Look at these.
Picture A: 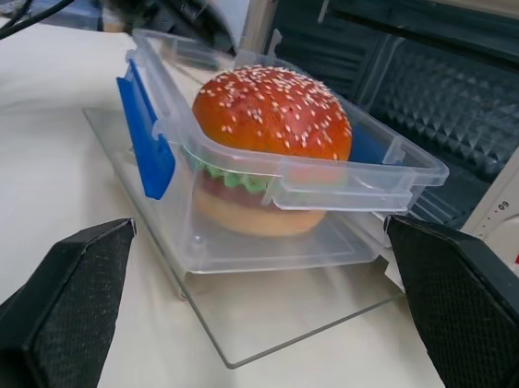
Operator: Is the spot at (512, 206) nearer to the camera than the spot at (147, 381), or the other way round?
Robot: spot at (147, 381)
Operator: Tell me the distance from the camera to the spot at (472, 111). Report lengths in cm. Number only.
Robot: 36.1
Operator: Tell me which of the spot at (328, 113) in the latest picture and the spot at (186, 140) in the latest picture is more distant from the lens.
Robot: spot at (328, 113) in the latest picture
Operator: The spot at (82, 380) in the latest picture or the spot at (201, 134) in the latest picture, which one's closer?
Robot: spot at (82, 380) in the latest picture
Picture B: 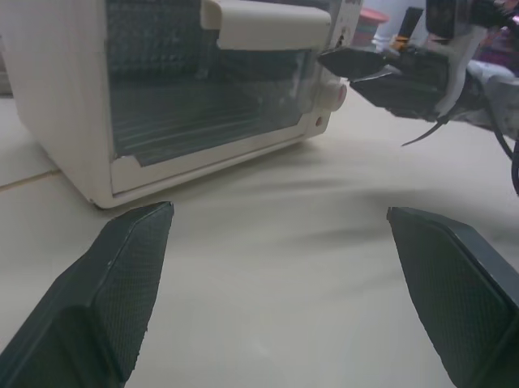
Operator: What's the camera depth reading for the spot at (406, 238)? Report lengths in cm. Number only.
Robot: 9.1
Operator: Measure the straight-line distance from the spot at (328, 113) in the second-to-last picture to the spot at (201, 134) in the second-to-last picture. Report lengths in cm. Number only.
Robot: 8.4
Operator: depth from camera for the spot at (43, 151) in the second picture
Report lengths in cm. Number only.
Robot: 31.7
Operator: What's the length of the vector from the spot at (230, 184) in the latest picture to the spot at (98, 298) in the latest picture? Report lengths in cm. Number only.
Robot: 26.9
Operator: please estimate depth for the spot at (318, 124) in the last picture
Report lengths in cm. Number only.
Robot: 40.9
